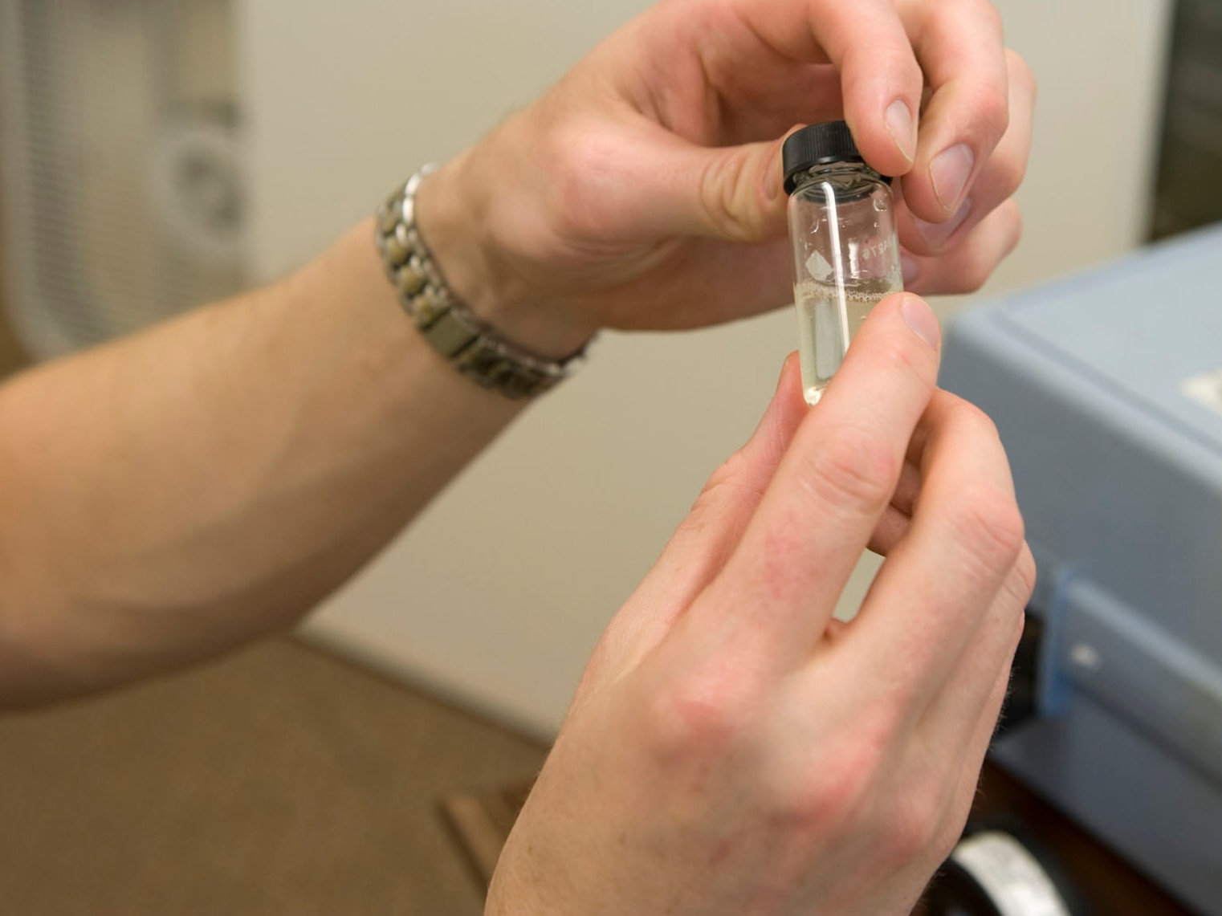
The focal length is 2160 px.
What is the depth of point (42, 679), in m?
0.597
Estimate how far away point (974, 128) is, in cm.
44.1
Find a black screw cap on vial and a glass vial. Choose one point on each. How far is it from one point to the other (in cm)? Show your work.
Black screw cap on vial: at (819, 150), depth ≈ 41.8 cm
Glass vial: at (835, 243), depth ≈ 42.5 cm
Difference across the image ≈ 1.8 cm
Depth difference = 42.5 - 41.8 = 0.7 cm
Total distance = sqrt(difference across the image^2 + depth difference^2) = sqrt(1.8^2 + 0.7^2) = 1.9 cm
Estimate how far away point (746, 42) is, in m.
0.493
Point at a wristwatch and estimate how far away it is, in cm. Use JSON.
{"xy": [453, 312], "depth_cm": 54.0}
